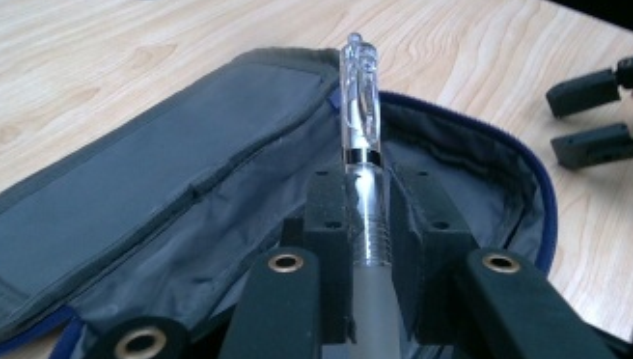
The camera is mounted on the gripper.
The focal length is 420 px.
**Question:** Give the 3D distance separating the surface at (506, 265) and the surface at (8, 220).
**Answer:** About 21.2 centimeters

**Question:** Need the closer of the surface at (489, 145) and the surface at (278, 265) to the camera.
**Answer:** The surface at (278, 265)

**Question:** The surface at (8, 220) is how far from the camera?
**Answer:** About 19.3 centimeters

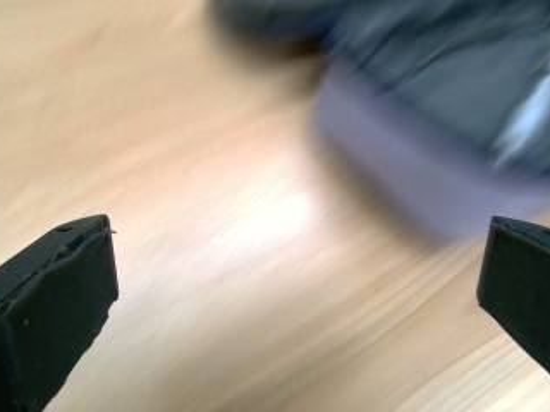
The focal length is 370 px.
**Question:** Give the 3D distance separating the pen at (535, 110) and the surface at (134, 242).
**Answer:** About 20.4 centimeters

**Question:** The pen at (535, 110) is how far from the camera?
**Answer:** About 19.4 centimeters

